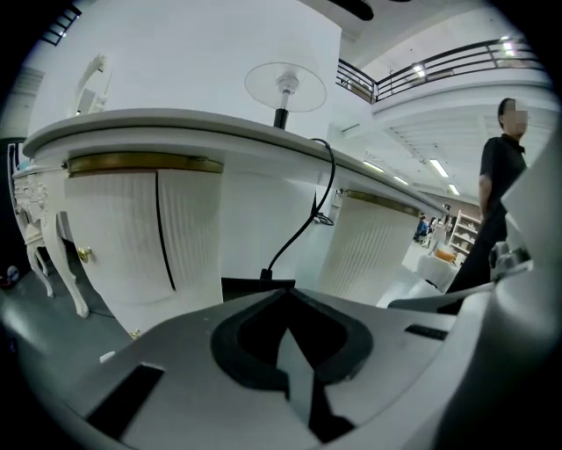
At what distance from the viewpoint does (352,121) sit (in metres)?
2.382

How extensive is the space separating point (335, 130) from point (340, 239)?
398.4 cm

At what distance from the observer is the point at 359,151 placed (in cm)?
343.4

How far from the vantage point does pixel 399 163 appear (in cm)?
344.6

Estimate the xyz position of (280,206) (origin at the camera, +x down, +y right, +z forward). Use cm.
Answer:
(-9.2, -0.9, 69.3)

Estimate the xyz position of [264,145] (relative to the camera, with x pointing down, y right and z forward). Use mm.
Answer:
(-83, -18, 126)

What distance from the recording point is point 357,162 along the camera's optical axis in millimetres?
149

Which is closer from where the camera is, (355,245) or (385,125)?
(355,245)

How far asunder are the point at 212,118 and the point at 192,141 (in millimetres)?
31

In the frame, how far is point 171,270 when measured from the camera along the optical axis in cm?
19.5

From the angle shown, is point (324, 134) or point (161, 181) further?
point (324, 134)

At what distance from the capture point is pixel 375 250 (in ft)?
1.110

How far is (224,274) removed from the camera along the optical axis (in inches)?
29.33

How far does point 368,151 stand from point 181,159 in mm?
5294

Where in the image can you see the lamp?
[284, 84]

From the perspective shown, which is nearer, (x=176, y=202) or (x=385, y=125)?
(x=176, y=202)

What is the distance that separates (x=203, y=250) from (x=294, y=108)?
48.8 centimetres

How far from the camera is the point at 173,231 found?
187 millimetres
